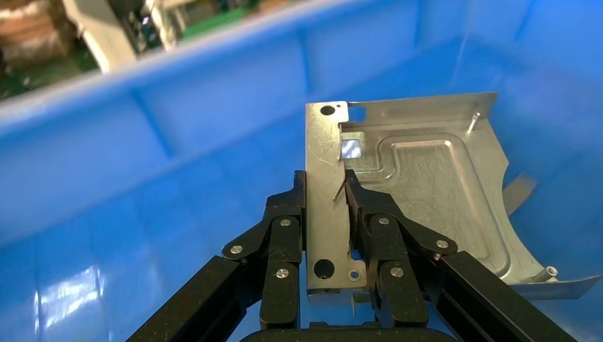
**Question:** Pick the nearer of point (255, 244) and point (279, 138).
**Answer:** Point (255, 244) sits closer.

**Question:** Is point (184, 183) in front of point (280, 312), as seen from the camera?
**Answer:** no

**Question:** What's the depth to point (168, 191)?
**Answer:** I'd say 0.255 meters.

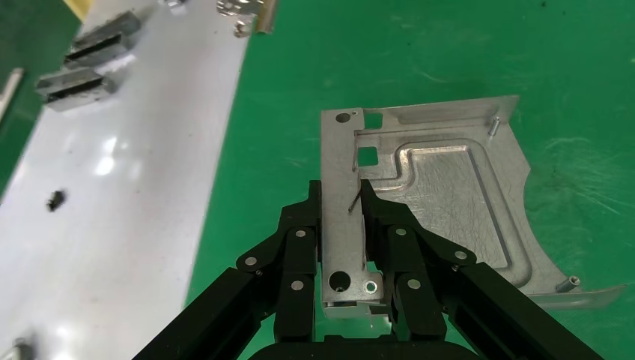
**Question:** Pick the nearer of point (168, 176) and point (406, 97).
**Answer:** Point (406, 97) sits closer.

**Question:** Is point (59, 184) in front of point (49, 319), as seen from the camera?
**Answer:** no

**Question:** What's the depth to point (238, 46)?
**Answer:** I'd say 0.484 meters.

